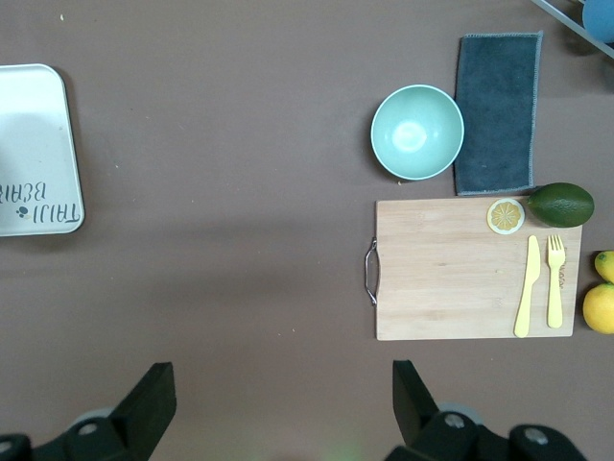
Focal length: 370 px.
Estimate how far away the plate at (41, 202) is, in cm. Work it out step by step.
Real size: about 27.1 cm
Opposite edges: (42, 64), (42, 233)
Size in pixels = 233 - 64 = 169 px
Depth = focal length * real size / size in pixels = 370 * 27.1 / 169 = 59.3 cm
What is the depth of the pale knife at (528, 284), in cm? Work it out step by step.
Real size: about 16.6 cm
Opposite edges: (520, 337), (536, 240)
Size in pixels = sqrt((536 - 520)^2 + (337 - 240)^2) = 98 px
Depth = focal length * real size / size in pixels = 370 * 16.6 / 98 = 62.7 cm
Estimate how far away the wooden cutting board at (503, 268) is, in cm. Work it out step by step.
Real size: about 32.4 cm
Opposite edges: (379, 268), (578, 268)
Size in pixels = 578 - 379 = 199 px
Depth = focal length * real size / size in pixels = 370 * 32.4 / 199 = 60.2 cm
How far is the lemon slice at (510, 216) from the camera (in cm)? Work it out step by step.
Real size: about 5.7 cm
Opposite edges: (487, 216), (524, 216)
Size in pixels = 524 - 487 = 37 px
Depth = focal length * real size / size in pixels = 370 * 5.7 / 37 = 57.0 cm
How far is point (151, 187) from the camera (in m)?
0.609
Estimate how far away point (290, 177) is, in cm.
60.0
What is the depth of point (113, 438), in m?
0.100
